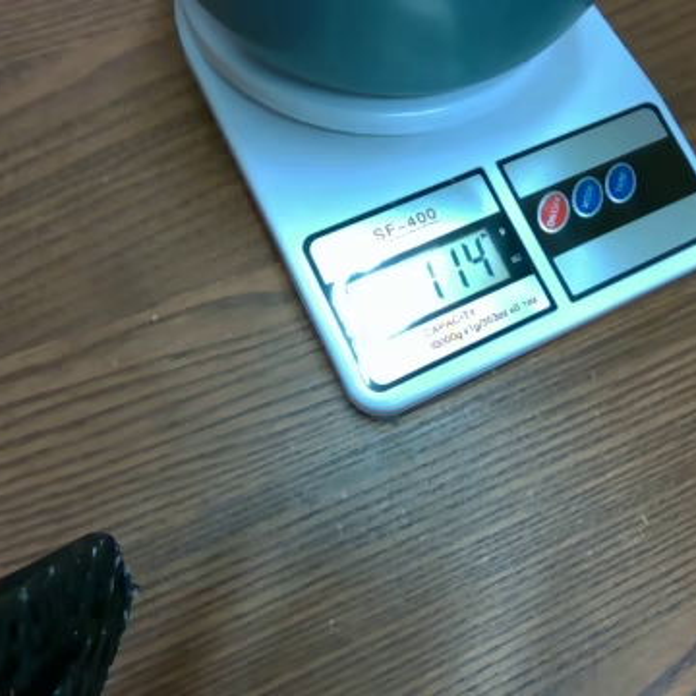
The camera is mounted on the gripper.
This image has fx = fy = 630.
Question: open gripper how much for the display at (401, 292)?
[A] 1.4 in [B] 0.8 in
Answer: [B] 0.8 in

